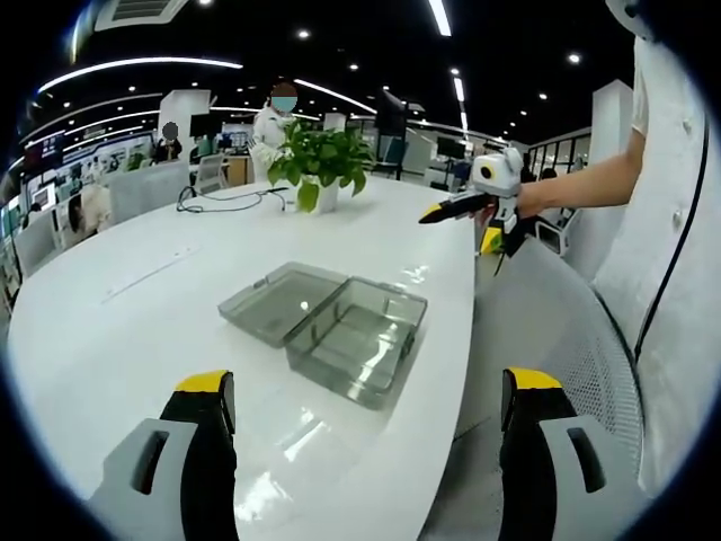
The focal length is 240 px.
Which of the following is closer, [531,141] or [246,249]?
[246,249]

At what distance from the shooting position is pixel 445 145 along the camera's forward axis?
4.46m

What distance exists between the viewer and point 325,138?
25.30 inches

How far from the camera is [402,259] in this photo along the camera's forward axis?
1.691 feet

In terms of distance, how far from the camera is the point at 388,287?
32.9 centimetres

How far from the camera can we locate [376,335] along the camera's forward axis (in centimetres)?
30.2

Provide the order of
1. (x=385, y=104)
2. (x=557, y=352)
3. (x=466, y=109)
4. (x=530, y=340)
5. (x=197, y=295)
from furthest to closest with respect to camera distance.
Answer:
(x=466, y=109), (x=385, y=104), (x=197, y=295), (x=530, y=340), (x=557, y=352)

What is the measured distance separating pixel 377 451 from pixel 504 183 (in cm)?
38.3

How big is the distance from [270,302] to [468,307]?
31.7cm

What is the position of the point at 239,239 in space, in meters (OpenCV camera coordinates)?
(-0.307, -0.070, 0.515)

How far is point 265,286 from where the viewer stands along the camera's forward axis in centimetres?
32.5

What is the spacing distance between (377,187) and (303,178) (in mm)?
773

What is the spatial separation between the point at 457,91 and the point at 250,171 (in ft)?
14.58

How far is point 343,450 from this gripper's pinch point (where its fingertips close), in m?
0.12

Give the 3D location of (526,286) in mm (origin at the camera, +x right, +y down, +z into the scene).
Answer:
(239, 27, 293)

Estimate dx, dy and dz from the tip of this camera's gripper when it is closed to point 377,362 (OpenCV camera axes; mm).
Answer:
(11, 51, 147)

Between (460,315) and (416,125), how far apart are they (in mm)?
5828

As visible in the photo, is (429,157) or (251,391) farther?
(429,157)

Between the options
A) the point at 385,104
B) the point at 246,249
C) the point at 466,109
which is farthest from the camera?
the point at 466,109

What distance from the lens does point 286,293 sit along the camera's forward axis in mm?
321

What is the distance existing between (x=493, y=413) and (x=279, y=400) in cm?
22.7

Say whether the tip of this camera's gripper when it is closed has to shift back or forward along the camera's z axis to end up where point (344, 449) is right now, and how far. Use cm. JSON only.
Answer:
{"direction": "forward", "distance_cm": 4.9}

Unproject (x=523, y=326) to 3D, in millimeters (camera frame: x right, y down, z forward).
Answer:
(208, 76, 256)

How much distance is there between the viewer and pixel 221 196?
0.89 meters

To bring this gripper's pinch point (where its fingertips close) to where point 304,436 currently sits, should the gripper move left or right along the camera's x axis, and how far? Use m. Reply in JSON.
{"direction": "left", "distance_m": 0.059}

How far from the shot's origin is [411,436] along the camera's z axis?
181mm

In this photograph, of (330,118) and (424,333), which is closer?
(424,333)
